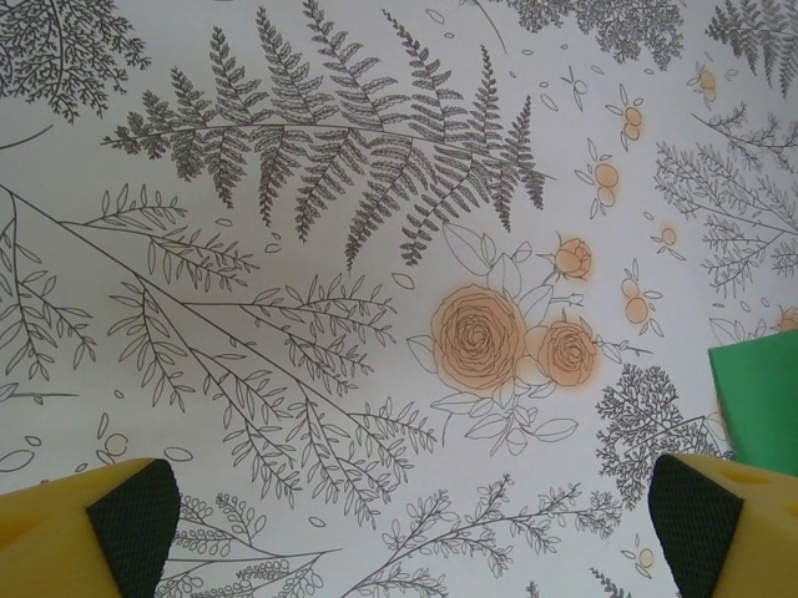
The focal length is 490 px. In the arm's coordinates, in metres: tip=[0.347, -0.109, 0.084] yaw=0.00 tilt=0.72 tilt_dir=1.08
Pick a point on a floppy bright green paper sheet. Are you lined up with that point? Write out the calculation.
Floppy bright green paper sheet: at (754, 373)
Spot straight below the gripper: (329, 441)
Error right in the picture: about 0.209 m
Error up in the picture: about 0.020 m
Picture right, in the arm's axes = (cos(yaw), sin(yaw)) = (cos(0.00), sin(0.00)) = (1.000, 0.000)
Picture up, in the arm's axes = (-sin(yaw), cos(yaw)) = (0.000, 1.000)
Move = error right * picture right + error up * picture up = 0.209 * (1.000, 0.000) + 0.020 * (0.000, 1.000) = (0.209, 0.020) m
Goal = tip + move = (0.347, -0.109) + (0.209, 0.020) = (0.556, -0.089) m
Distance to move = sqrt(0.209^2 + 0.020^2) = 0.210 m
Lined up (within 0.02 m)? 0.210 >= 0.02, so no
